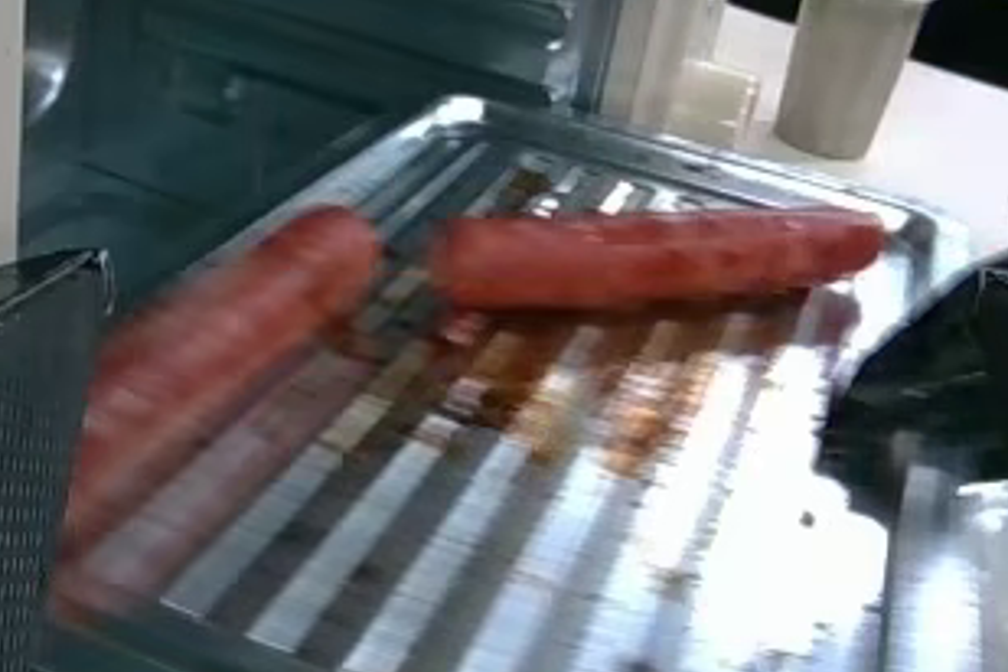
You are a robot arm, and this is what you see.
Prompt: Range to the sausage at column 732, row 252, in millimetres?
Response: It's roughly 306 mm from the lens.

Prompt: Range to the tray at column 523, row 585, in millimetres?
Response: It's roughly 212 mm from the lens.

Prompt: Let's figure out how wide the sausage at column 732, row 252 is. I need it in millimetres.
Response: I'd estimate 22 mm.

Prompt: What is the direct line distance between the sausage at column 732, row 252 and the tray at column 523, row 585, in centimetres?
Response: Roughly 12.0 cm.

